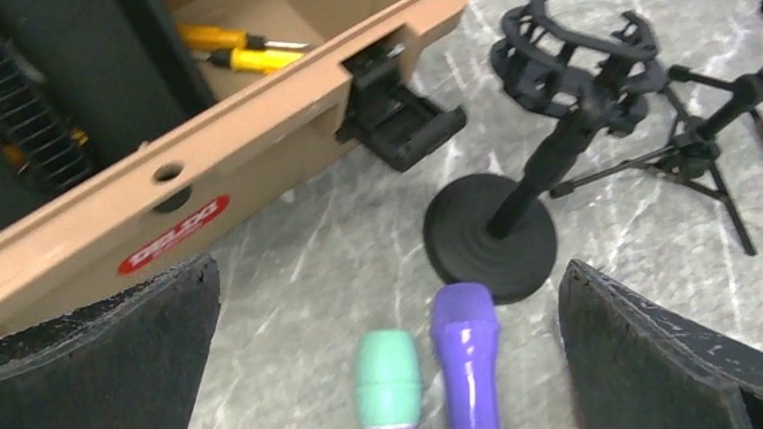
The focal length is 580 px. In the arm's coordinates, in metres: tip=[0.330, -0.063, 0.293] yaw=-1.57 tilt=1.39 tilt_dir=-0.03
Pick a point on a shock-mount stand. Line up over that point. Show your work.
Shock-mount stand: at (487, 228)
Spot straight below the gripper: (332, 421)
Gap right in the picture ≈ 0.107 m
Gap up in the picture ≈ 0.142 m
Picture right, in the arm's axes = (cos(yaw), sin(yaw)) = (cos(-1.57), sin(-1.57)) = (0.001, -1.000)
Picture up, in the arm's axes = (-sin(yaw), cos(yaw)) = (1.000, 0.001)
Move = gap right × picture right + gap up × picture up = 0.107 × (0.001, -1.000) + 0.142 × (1.000, 0.001) = (0.142, -0.107) m
New position = tip + move = (0.330, -0.063) + (0.142, -0.107) = (0.472, -0.170) m
Distance to move = √(0.142² + (-0.107)²) = 0.178 m
Lined up already (within 0.02 m)? 0.178 ≥ 0.02, so no
